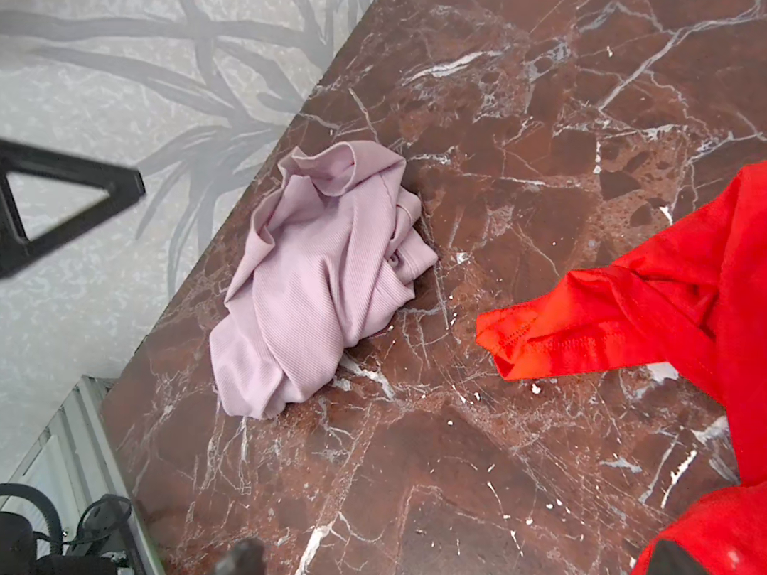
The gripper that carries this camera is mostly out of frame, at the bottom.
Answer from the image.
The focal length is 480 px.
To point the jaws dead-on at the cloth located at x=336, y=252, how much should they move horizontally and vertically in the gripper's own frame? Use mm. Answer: Left: 86 mm and down: 62 mm
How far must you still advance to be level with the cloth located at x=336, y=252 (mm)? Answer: 292 mm
